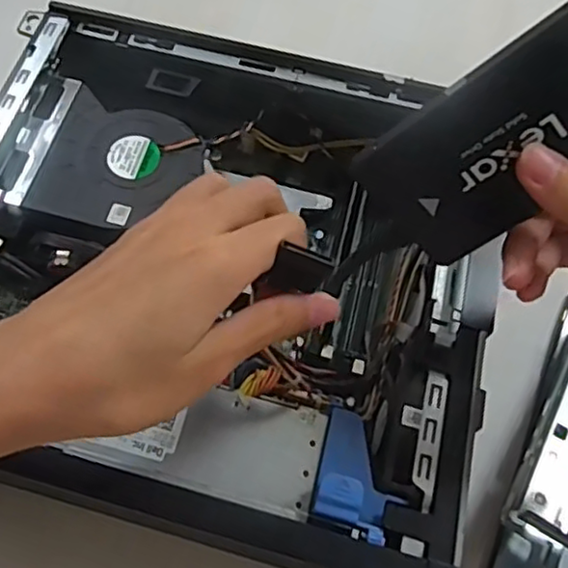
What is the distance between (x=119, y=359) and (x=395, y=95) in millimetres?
274

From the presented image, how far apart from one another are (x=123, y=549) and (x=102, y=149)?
24.7 cm

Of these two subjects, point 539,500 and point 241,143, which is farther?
point 241,143

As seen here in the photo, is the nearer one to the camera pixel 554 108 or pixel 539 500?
pixel 554 108

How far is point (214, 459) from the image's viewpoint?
1.064 feet

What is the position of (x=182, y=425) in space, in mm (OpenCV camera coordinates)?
(-52, 71, 330)

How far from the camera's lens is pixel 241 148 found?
47.7 centimetres

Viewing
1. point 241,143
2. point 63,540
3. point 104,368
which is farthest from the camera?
point 241,143

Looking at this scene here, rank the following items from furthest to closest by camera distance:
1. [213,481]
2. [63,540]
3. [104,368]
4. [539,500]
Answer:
[63,540], [539,500], [213,481], [104,368]

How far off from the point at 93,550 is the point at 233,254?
0.253 meters

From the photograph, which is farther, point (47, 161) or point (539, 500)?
point (47, 161)

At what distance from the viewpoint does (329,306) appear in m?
0.274

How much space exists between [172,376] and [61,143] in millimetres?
231

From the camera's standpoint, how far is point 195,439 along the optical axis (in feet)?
1.075

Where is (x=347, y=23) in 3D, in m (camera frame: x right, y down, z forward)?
(0.057, -0.236, 0.587)

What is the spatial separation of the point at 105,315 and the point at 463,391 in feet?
0.617

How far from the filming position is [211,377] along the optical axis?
0.248 metres

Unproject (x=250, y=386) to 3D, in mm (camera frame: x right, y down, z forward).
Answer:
(-18, 53, 342)

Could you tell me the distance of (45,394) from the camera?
220 mm

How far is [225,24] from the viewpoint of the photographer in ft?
1.890

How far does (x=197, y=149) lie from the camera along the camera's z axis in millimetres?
408

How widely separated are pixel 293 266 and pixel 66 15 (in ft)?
0.898

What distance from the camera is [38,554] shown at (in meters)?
0.389
